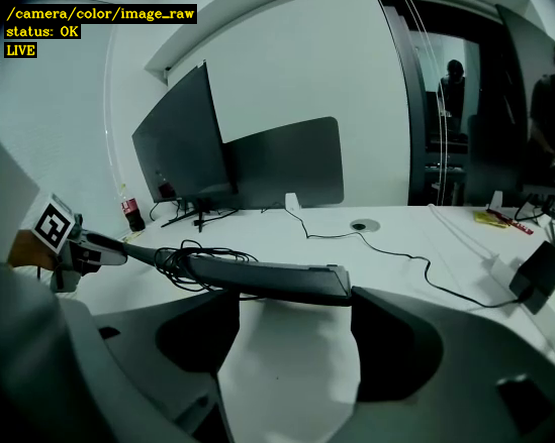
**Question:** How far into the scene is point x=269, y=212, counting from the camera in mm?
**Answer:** 513 mm

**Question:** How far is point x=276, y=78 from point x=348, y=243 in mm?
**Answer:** 690 mm

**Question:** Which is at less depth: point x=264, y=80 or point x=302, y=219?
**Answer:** point x=302, y=219

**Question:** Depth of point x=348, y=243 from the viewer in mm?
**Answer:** 265 mm

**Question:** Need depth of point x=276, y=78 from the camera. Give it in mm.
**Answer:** 491 mm

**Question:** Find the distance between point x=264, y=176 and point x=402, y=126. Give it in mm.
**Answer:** 526 mm

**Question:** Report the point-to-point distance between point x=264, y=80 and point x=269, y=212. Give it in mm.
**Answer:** 571 mm

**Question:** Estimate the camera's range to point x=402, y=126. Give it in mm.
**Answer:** 389 mm

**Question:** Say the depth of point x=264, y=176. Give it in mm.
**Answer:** 474 mm

